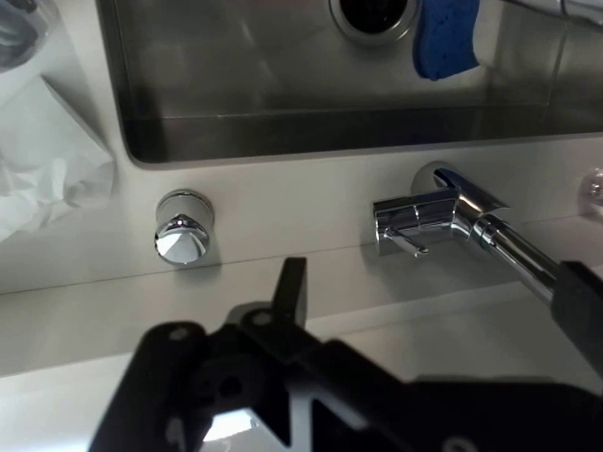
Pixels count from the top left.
The range from the camera to the stem at (519, 254) is 33.4 cm.
The distance from the camera to pixel (400, 137) is 57.8 cm.
Looking at pixel (313, 364) and pixel (142, 32), the one further back is pixel (142, 32).
Looking through the camera, pixel (550, 235) is about 49.8 cm away.
Of pixel (162, 377) and pixel (423, 220), the camera is farther from pixel (423, 220).
Measured from the camera, pixel (87, 412) is 36.2 cm away.
The stem at (519, 254) lies at a distance from pixel (87, 412) of about 34.6 cm.
